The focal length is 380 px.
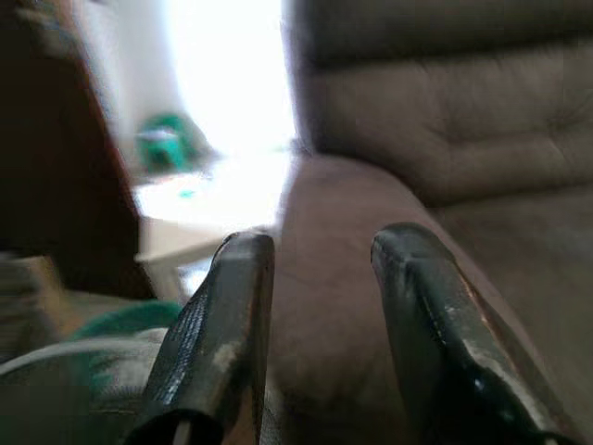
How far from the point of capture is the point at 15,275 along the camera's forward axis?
19.82 inches

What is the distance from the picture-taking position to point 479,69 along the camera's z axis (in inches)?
31.16

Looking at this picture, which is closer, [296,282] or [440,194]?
[296,282]

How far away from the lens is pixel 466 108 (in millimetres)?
788

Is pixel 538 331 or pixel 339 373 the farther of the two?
pixel 538 331

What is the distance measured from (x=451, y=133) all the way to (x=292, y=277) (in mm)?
583

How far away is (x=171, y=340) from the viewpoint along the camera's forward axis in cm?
6.1

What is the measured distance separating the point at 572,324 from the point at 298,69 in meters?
0.69

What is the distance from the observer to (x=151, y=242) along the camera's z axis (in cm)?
102.7

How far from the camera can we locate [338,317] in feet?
1.02

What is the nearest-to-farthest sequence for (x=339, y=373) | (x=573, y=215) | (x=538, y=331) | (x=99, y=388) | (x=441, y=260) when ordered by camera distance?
(x=441, y=260) → (x=339, y=373) → (x=99, y=388) → (x=538, y=331) → (x=573, y=215)

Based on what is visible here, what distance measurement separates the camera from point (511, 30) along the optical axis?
2.550ft

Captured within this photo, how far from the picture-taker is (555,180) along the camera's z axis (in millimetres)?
801

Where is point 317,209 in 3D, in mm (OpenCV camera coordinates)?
(25, -15, 514)

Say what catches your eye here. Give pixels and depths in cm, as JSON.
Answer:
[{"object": "armrest", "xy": [343, 278], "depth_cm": 34.8}]

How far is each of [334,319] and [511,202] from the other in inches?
25.41

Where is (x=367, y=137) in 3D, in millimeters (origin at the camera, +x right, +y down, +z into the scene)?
(144, -173, 791)

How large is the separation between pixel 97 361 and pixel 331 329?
210mm
